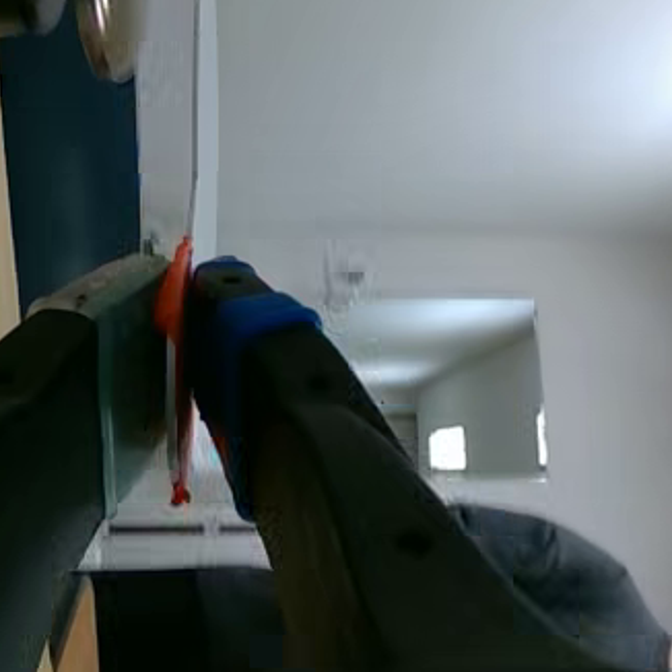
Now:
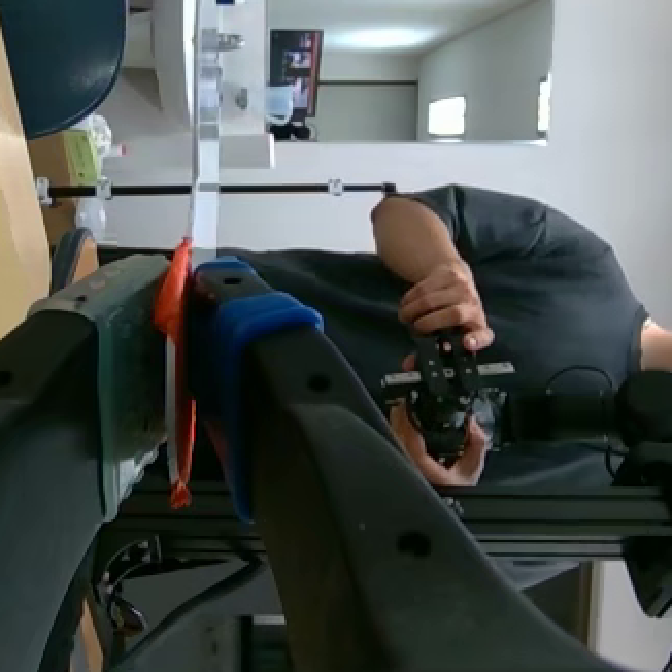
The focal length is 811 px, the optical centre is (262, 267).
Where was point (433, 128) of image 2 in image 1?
[435, 462]
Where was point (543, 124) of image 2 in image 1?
[542, 458]
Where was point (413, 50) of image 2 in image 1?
[410, 384]
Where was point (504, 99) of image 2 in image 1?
[500, 432]
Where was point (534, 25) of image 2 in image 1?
[522, 363]
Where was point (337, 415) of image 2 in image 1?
on the gripper
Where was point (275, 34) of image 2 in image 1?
hidden
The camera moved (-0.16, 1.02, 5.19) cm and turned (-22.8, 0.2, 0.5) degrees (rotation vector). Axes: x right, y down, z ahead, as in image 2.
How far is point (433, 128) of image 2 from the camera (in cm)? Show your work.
Match in image 1: (435, 462)
Lens distortion: small
With the camera's turn undone = (435, 462) rotated by (22.8, -0.2, -0.5) degrees = (430, 133)
Shift in y = 133 − 128 = 5 px, too small to triangulate
Depth by eye ≈ 281.1 cm
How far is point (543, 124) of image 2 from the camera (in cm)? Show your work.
Match in image 1: (542, 458)
Lens distortion: small
With the camera's turn undone = (542, 458) rotated by (22.8, -0.2, -0.5) degrees = (536, 128)
Shift in x = 536 − 543 = -7 px, too small to triangulate
Depth by eye ≈ 257.3 cm
